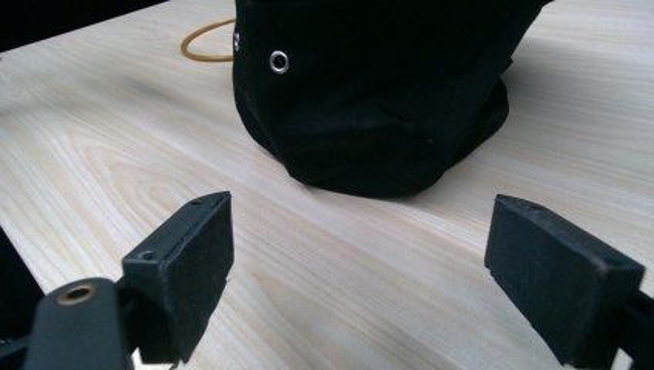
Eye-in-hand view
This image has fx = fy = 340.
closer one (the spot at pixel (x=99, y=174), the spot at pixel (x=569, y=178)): The spot at pixel (x=569, y=178)
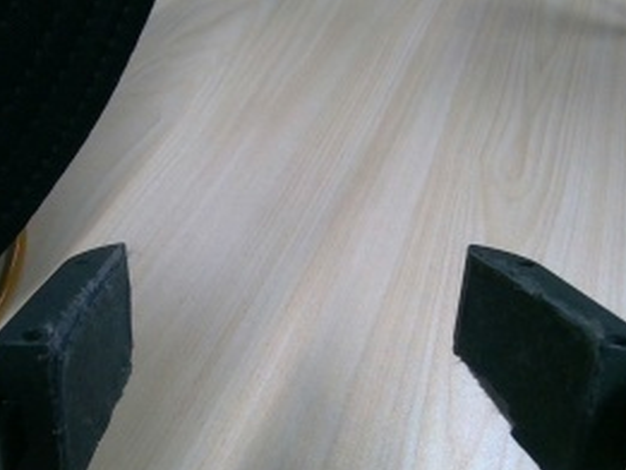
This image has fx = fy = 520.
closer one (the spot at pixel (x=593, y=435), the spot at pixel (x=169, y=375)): The spot at pixel (x=593, y=435)
